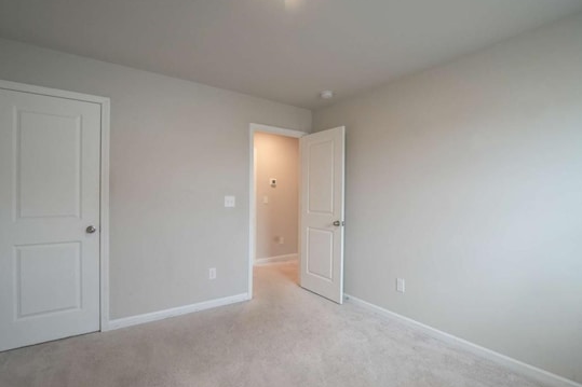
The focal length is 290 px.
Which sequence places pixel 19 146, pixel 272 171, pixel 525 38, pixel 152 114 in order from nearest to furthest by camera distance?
1. pixel 525 38
2. pixel 19 146
3. pixel 152 114
4. pixel 272 171

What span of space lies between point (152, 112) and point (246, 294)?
219 cm

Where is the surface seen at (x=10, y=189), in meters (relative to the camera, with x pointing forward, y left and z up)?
(2.31, 2.15, 0.03)

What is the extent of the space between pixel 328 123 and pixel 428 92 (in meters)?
1.36

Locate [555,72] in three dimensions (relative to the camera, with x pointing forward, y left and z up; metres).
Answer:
(1.85, -1.75, 0.80)

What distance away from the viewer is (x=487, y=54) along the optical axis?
7.17ft

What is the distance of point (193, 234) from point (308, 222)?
1.40m

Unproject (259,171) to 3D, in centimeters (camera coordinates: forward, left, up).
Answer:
(508, 53, 38)

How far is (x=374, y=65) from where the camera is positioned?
2.55 metres

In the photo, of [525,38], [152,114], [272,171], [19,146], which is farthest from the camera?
[272,171]

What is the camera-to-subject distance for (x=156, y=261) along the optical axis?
287 centimetres

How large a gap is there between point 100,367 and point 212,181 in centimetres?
181

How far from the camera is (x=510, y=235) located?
2048 millimetres

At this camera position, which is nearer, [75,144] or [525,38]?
[525,38]

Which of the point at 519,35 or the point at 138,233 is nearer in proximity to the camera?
the point at 519,35

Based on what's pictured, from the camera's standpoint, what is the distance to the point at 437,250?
2.50 metres

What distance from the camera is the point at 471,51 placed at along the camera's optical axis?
2245 millimetres

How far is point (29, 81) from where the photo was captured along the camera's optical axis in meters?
2.38

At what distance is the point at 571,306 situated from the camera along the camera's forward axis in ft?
5.80

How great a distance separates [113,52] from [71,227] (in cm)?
151

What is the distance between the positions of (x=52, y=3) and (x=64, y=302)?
222 cm

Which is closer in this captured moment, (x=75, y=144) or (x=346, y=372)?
(x=346, y=372)

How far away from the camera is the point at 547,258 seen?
1.86 metres
